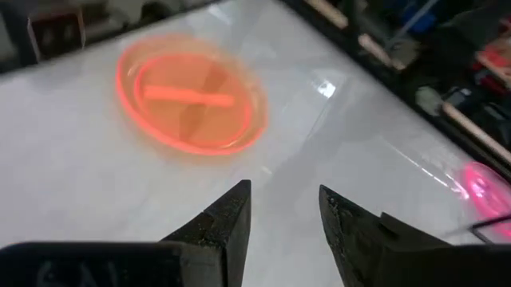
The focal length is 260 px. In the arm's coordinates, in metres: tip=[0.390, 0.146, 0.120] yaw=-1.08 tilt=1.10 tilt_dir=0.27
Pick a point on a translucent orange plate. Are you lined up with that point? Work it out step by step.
Translucent orange plate: pixel (194, 99)
Going straight down, the gripper lands at: (204, 263)
Error right in the image ≈ -0.036 m
Error up in the image ≈ 0.157 m
Image right, in the arm's axes = (cos(yaw), sin(yaw)) = (cos(-1.08), sin(-1.08)) = (0.471, -0.882)
Image up, in the arm's axes = (-sin(yaw), cos(yaw)) = (0.882, 0.471)
Move = error right · image right + error up · image up = -0.036 · (0.471, -0.882) + 0.157 · (0.882, 0.471) = (0.122, 0.106) m
New position = tip + move = (0.390, 0.146) + (0.122, 0.106) = (0.512, 0.252) m
Distance to move = √(0.122² + 0.106²) = 0.162 m
Lined up (within 0.02 m)? 0.162 ≥ 0.02, so no
